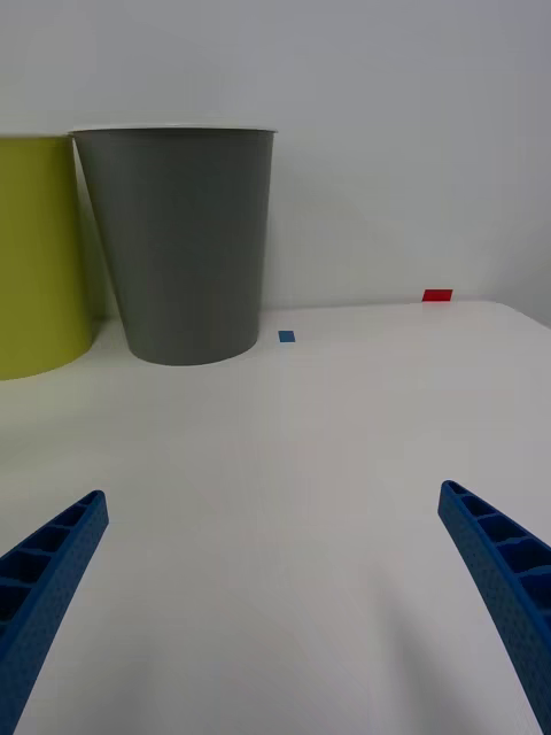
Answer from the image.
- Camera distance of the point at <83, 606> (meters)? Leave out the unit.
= 0.229
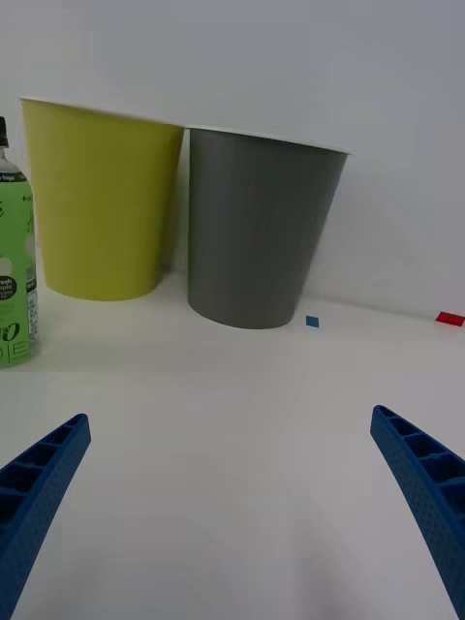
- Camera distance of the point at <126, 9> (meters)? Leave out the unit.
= 0.509
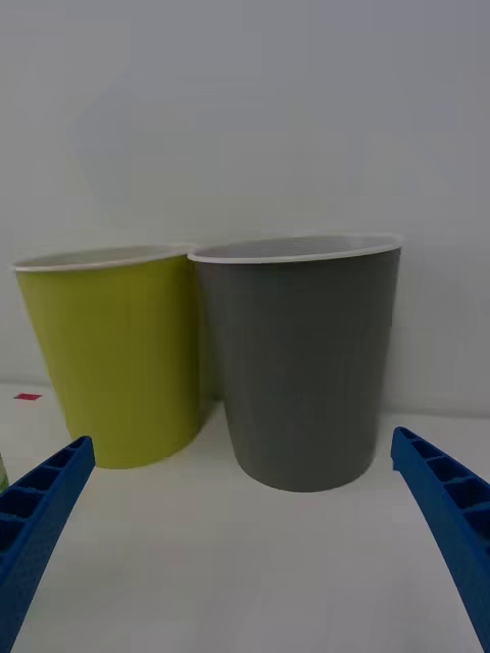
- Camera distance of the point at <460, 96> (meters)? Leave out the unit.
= 0.386
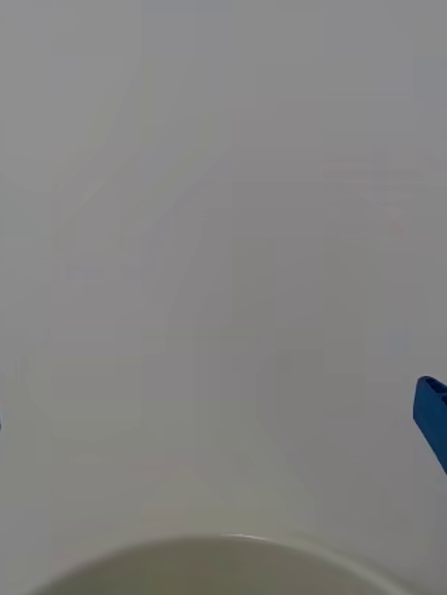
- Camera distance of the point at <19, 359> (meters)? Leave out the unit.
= 0.374
